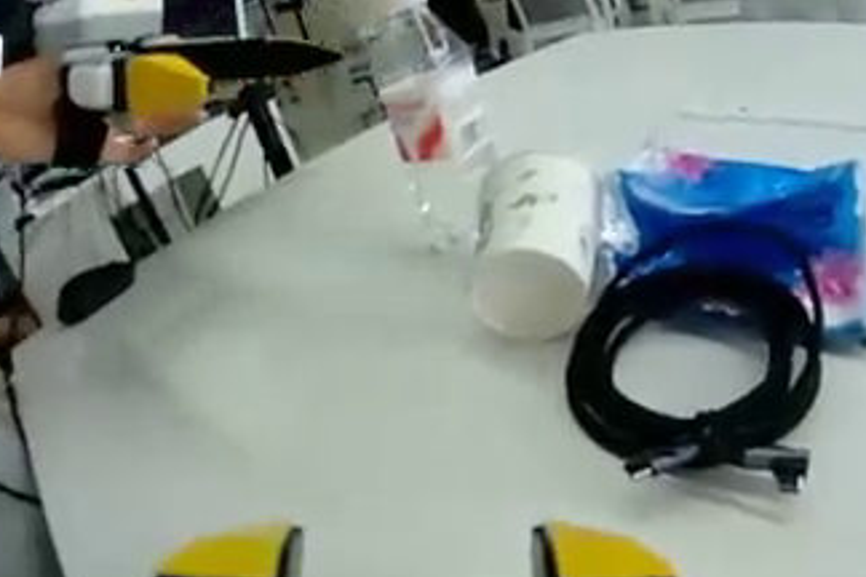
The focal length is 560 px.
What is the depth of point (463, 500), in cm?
19.2
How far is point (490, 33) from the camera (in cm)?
335.8
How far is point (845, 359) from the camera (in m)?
0.18
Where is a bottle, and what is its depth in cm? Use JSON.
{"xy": [428, 116], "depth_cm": 31.7}
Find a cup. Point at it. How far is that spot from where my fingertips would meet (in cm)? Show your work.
Where the fingertips would meet: pixel (457, 512), depth ~ 12.8 cm
Cup: pixel (535, 244), depth ~ 23.2 cm
Forward = object depth - fingertip depth = 23.2 - 12.8 = 10.4 cm
Right of the fingertips ~ 4.1 cm
Down from the fingertips ~ -7.2 cm
Total distance = sqrt(forward**2 + right**2 + down**2) = sqrt(10.4**2 + 4.1**2 + (-7.2)**2) = 13.3 cm
